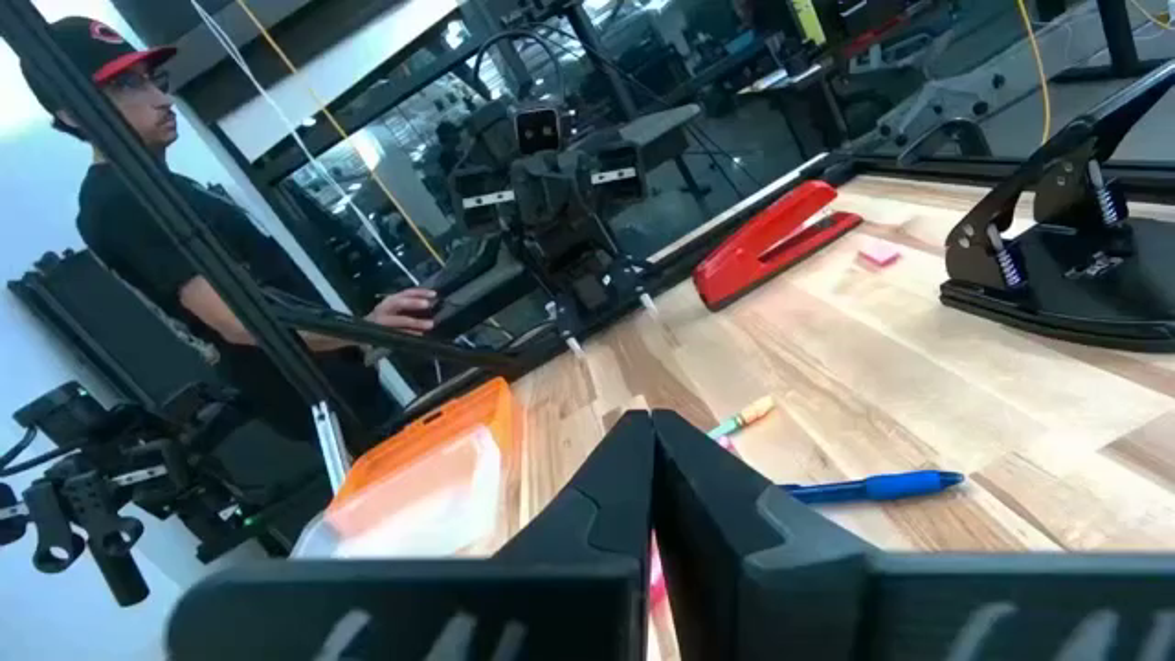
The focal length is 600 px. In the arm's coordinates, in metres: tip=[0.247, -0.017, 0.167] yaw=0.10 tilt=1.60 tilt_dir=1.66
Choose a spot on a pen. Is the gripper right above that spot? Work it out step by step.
Pen: at (920, 483)
Where the gripper would land: below the picture
Error right in the picture ~ 0.074 m
Error up in the picture ~ 0.153 m
Picture right, in the arm's axes = (cos(yaw), sin(yaw)) = (cos(0.10), sin(0.10)) = (0.995, 0.100)
Picture up, in the arm's axes = (-sin(yaw), cos(yaw)) = (-0.100, 0.995)
Move = error right * picture right + error up * picture up = 0.074 * (0.995, 0.100) + 0.153 * (-0.100, 0.995) = (0.058, 0.160) m
Target = tip + move = (0.247, -0.017) + (0.058, 0.160) = (0.305, 0.143) m
Distance to move = sqrt(0.058**2 + 0.160**2) = 0.170 m
Lined up (within 0.02 m)? 0.170 >= 0.02, so no
